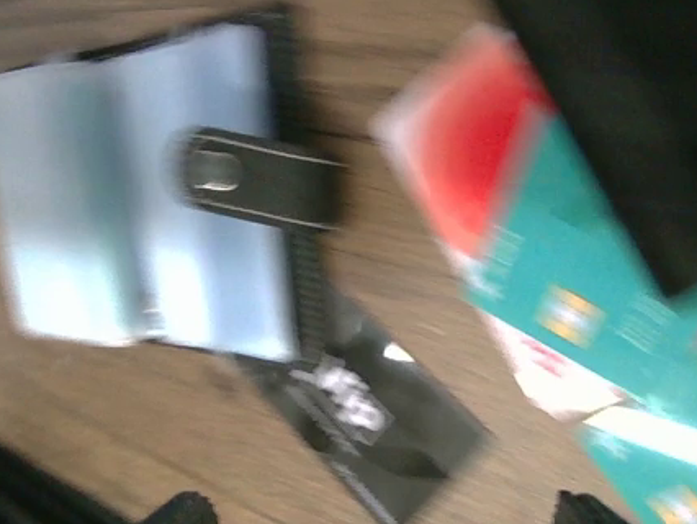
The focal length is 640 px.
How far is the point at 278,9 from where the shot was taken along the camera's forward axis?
180 millimetres

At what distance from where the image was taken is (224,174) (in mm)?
172

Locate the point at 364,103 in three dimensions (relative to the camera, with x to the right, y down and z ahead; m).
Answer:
(0.004, -0.041, 0.170)

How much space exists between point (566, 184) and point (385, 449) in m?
0.095

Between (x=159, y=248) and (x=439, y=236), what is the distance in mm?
99

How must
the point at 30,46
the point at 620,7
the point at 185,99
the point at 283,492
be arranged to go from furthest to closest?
the point at 30,46
the point at 283,492
the point at 185,99
the point at 620,7

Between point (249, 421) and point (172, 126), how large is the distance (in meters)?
0.101

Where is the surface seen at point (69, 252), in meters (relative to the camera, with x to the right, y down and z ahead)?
(-0.100, -0.003, 0.232)

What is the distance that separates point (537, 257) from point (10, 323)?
10.21 inches

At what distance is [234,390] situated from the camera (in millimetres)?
222

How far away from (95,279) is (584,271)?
0.553 feet

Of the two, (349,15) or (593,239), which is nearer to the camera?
(593,239)

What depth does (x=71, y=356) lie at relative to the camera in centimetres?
28.0

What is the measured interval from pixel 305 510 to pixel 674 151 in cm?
16.0

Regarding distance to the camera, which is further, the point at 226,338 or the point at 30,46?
the point at 30,46

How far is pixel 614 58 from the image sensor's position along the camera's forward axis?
131 mm

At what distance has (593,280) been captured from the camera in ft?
0.467

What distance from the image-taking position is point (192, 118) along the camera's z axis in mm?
192

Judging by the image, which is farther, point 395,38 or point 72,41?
point 72,41

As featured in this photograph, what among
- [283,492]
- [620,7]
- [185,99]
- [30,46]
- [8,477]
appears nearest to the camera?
[620,7]

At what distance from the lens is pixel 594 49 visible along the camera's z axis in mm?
133

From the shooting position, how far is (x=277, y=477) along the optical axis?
0.219 m

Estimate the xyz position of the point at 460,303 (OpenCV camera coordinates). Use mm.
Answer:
(29, 11, 164)
